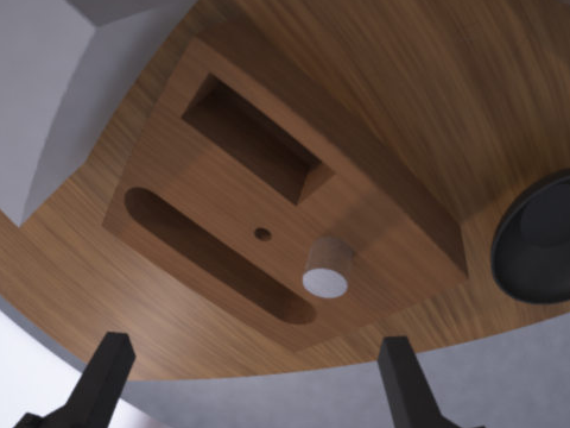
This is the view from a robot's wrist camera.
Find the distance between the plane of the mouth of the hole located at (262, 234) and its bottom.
Around 0.6 centimetres
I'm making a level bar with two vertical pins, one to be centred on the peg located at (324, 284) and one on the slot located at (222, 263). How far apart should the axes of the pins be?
Around 5.5 centimetres
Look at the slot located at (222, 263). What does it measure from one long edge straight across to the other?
Around 2.7 centimetres
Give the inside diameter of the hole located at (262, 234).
Around 0.8 centimetres
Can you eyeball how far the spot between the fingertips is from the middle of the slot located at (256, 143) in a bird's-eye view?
Around 6.2 centimetres
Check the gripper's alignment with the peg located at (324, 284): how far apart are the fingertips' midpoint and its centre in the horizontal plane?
Around 2.6 centimetres
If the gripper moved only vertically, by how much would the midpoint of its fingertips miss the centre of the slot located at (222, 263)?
Around 3.0 centimetres
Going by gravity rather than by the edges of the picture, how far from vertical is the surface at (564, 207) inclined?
Around 90°
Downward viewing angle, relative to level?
Around 48°
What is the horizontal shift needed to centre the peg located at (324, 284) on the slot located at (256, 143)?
Around 5.5 centimetres
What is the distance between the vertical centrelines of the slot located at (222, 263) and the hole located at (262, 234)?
Around 3.2 centimetres
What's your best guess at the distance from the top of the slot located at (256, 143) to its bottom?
Around 3.0 centimetres
